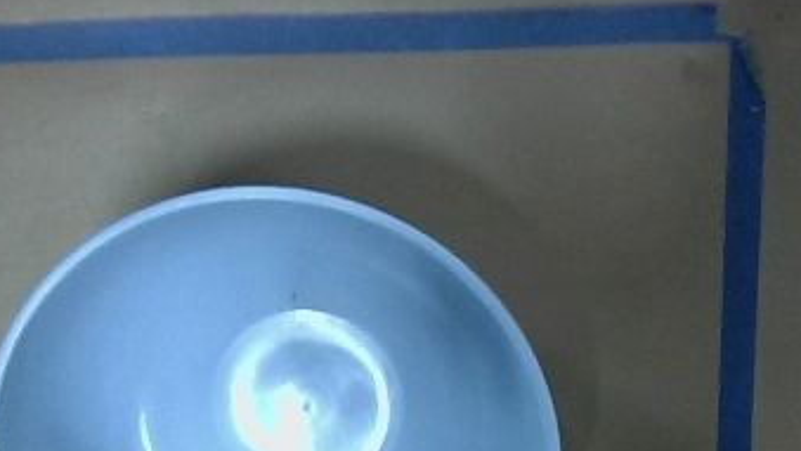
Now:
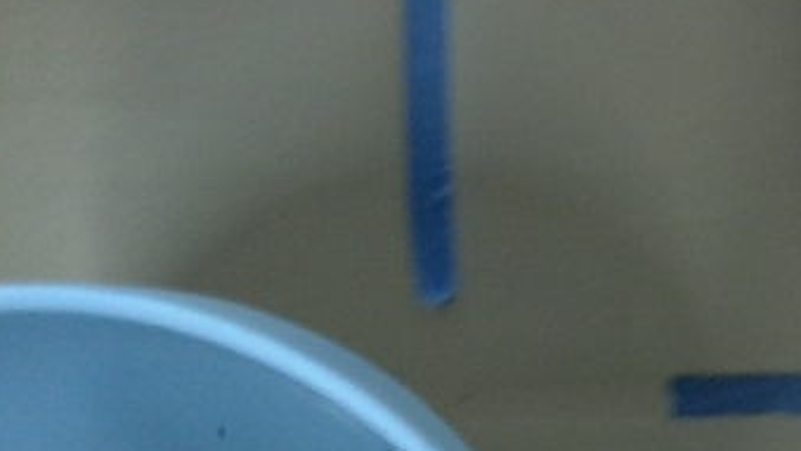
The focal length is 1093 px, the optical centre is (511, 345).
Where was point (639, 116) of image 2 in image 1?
out of view
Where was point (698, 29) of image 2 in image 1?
out of view
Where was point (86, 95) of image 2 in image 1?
out of view
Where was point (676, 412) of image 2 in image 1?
out of view
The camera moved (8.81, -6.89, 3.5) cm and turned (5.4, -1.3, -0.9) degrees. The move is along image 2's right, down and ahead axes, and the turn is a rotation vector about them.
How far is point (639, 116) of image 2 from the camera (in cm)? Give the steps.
Match in image 1: out of view, so can't triangulate
Depth by eye ~ 24.3 cm
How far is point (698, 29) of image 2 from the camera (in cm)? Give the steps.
Match in image 1: out of view, so can't triangulate
Depth by eye ~ 23.9 cm
